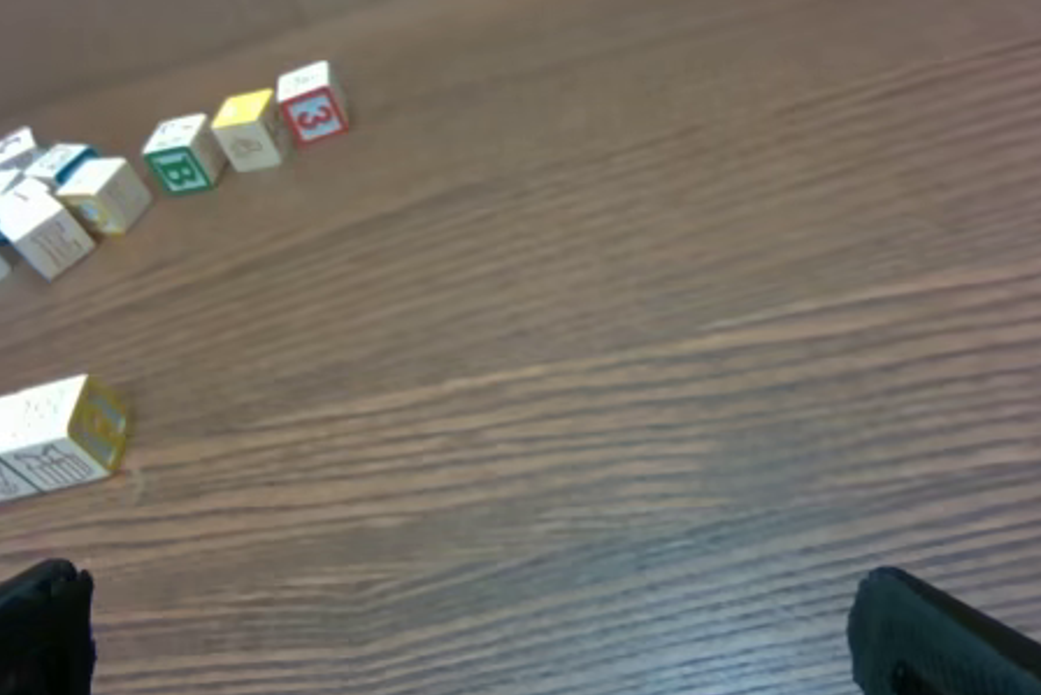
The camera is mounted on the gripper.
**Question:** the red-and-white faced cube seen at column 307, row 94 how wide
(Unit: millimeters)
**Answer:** 36

